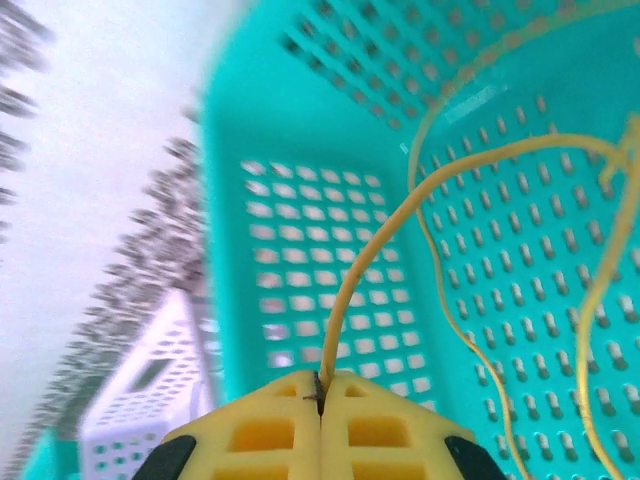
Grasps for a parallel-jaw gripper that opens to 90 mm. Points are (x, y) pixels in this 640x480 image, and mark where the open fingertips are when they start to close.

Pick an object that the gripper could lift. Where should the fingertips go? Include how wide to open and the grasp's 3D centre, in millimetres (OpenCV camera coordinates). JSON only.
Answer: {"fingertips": [[431, 148], [552, 181]], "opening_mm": 56, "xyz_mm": [69, -34, 164]}

